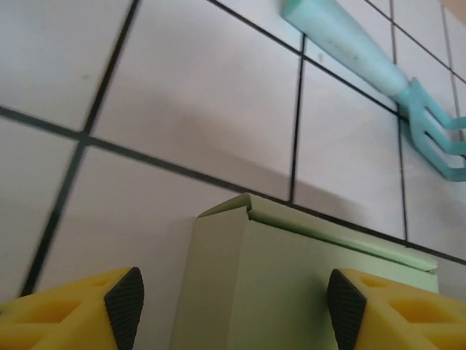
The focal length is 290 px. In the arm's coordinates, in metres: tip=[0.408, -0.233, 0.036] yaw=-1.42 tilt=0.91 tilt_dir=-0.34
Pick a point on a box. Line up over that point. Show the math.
Box: at (263, 258)
Going straight down, the gripper lands at: (235, 281)
Gap right in the picture: about -0.001 m
Gap up in the picture: about 0.007 m
Picture right, in the arm's axes = (cos(yaw), sin(yaw)) = (cos(-1.42), sin(-1.42)) = (0.150, -0.989)
Picture up, in the arm's axes = (-sin(yaw), cos(yaw)) = (0.989, 0.150)
Move = gap right * picture right + gap up * picture up = -0.001 * (0.150, -0.989) + 0.007 * (0.989, 0.150) = (0.007, 0.002) m
Target = tip + move = (0.408, -0.233) + (0.007, 0.002) = (0.415, -0.231) m
Length of the move = sqrt(0.007^2 + 0.002^2) = 0.007 m
Lined up to begin with (within 0.02 m)? 0.007 < 0.02, so yes
